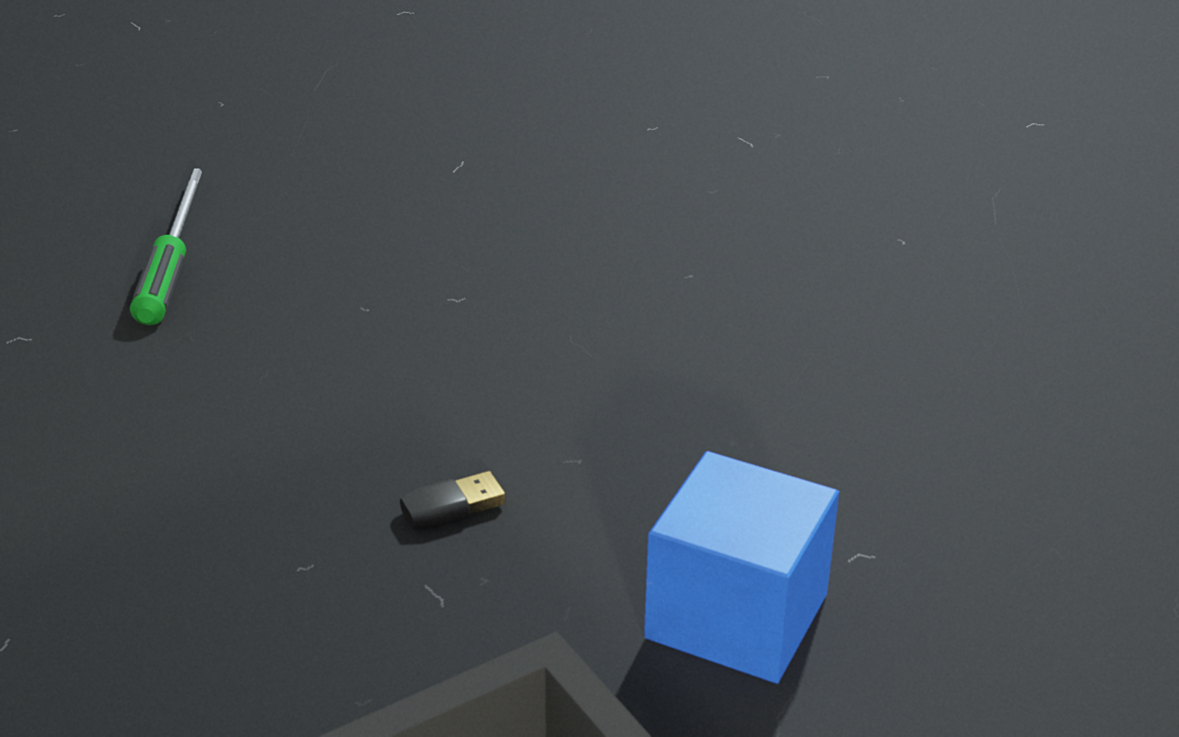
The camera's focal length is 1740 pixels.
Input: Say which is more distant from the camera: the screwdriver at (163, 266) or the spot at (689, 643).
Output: the screwdriver at (163, 266)
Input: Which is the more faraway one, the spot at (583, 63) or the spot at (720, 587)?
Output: the spot at (583, 63)
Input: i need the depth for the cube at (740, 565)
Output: 452 mm
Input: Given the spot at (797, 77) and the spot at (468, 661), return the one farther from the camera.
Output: the spot at (797, 77)
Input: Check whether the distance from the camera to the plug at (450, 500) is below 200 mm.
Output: no
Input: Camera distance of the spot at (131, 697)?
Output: 463 mm
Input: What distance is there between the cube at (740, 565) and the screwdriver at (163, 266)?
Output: 266 mm
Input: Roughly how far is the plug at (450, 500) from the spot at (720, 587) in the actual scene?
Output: 99 mm
